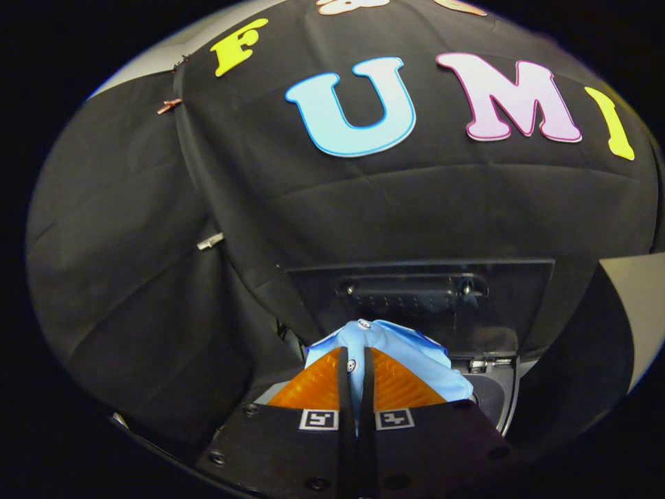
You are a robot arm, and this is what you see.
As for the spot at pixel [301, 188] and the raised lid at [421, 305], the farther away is the spot at pixel [301, 188].
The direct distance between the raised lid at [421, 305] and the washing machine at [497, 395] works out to 0.22 m.
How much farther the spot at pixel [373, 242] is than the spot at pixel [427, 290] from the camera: 0.39 m.
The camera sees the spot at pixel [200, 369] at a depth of 0.65 m.
